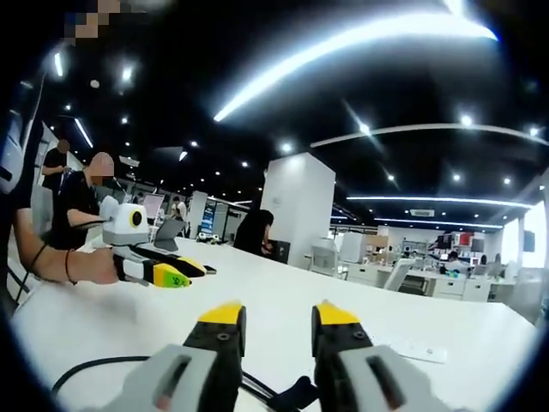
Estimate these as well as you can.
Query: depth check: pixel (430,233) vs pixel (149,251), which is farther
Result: Pixel (430,233)
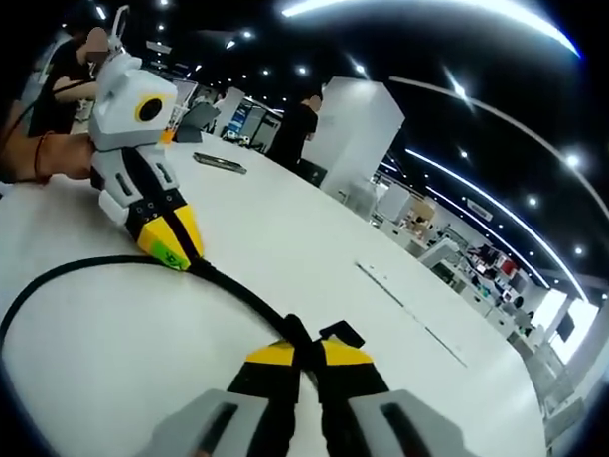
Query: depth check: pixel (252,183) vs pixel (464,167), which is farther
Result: Pixel (464,167)
